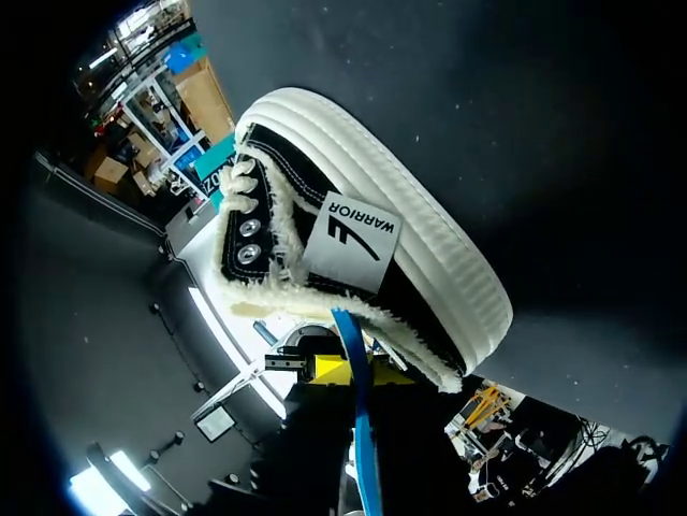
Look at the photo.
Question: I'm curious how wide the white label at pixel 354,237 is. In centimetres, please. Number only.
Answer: 4

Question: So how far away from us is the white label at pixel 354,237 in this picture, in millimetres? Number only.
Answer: 100

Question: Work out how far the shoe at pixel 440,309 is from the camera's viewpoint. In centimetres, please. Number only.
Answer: 10

